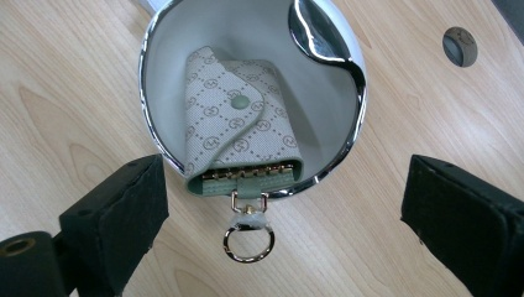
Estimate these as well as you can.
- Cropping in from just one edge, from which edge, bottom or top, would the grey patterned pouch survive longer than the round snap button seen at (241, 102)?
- Top.
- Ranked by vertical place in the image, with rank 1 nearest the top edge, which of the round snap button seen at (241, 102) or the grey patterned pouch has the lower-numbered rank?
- The round snap button.
